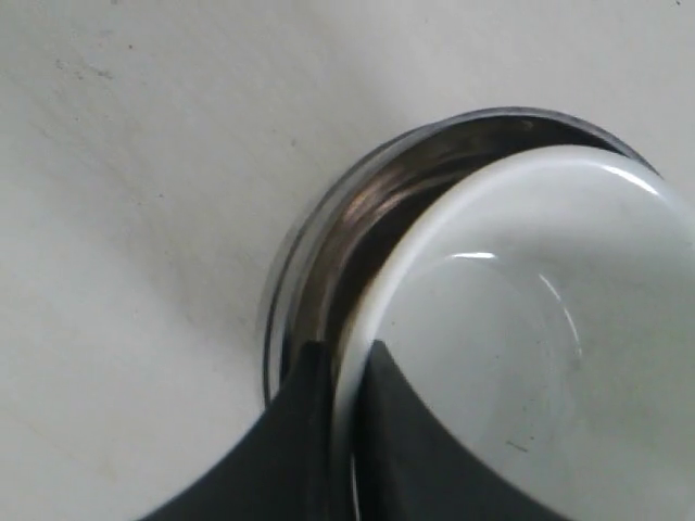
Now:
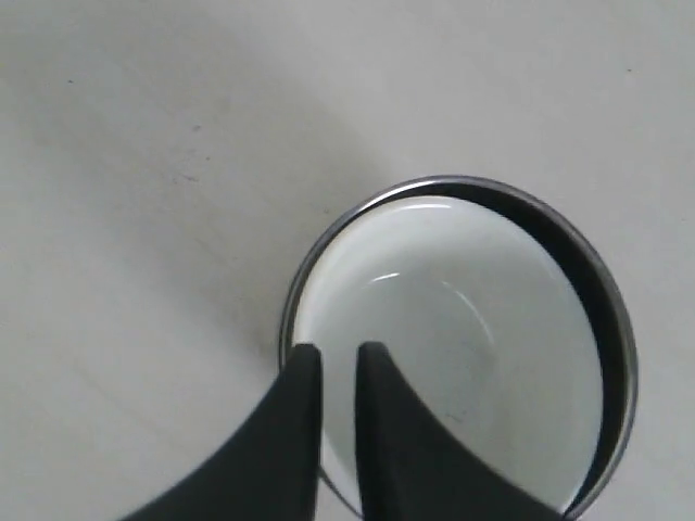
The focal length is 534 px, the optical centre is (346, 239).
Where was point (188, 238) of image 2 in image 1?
[94, 160]
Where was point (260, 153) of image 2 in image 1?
[207, 50]
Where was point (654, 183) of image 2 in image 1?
[685, 150]
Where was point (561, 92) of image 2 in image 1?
[599, 23]
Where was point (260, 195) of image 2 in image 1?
[203, 111]
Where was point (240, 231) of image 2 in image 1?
[172, 158]
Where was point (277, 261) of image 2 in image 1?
[222, 204]
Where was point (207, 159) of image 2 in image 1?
[130, 48]
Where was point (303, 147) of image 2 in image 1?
[269, 49]
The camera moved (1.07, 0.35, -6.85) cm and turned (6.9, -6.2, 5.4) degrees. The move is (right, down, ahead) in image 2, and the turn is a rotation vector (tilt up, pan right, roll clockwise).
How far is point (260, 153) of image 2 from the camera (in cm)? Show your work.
Same point in image 1: (207, 50)
Lens distortion: small
With the camera's turn undone = (207, 50) rotated by (-6.9, 6.2, -5.4) degrees = (258, 133)
Shift in y = 133 - 153 = -20 px
Pixels from centre = 133 - 239 = -106 px
Depth = (focal length * move down - pixels from centre * move ahead) / shift = (534 * 0.35 - (-106) * (-6.85)) / (-20) = (186.9 - 726.1) / (-20) = -539.2 / (-20) = 27.0 cm
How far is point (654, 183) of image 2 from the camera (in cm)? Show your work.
Same point in image 1: (685, 150)
Lens distortion: small
With the camera's turn undone = (685, 150) rotated by (-6.9, 6.2, -5.4) degrees = (758, 175)
Shift in x = 758 - 654 = 104 px
Pixels from centre = 758 - 346 = 412 px
Depth = (focal length * move right - pixels from centre * move ahead) / shift = (534 * 1.07 - 412 * (-6.85)) / 104 = (571.38 - (-2822.2)) / 104 = 3393.58 / 104 = 32.6 cm
